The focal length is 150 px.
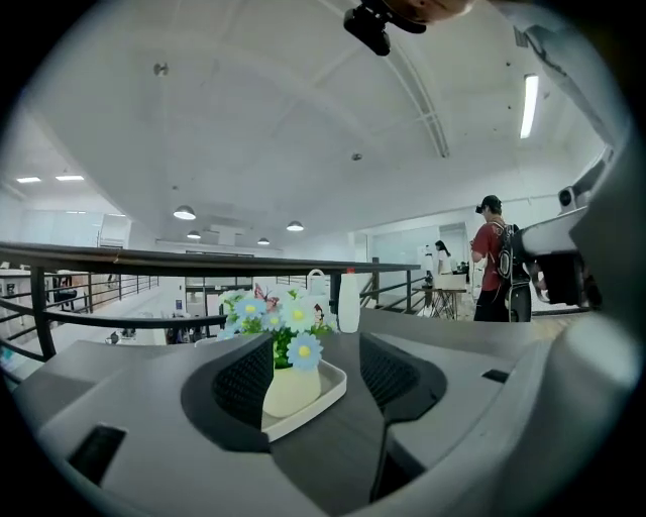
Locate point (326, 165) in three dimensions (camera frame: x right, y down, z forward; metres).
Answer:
(0.107, -2.274, 3.433)

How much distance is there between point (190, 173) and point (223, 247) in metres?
3.640

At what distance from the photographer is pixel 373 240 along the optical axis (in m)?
5.956

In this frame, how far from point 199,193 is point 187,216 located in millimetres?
1634

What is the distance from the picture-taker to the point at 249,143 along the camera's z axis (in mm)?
2584

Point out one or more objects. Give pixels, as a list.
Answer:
- backpack (504, 260)
- pot (290, 391)

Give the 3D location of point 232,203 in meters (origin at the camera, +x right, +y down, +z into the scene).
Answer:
(-3.102, -1.854, 4.681)

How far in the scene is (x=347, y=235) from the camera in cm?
467.9

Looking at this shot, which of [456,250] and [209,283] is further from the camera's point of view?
[209,283]

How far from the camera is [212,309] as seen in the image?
6524 millimetres

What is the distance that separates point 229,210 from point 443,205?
21.623 ft

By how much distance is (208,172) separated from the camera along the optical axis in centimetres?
306.4

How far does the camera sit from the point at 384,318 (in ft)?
2.117

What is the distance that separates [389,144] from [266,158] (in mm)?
2728

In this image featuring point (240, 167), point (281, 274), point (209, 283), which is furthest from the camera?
point (209, 283)

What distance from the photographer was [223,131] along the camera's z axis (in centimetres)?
211.9

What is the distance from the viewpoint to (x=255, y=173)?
351.7 centimetres

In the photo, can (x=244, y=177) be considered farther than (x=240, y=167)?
Yes
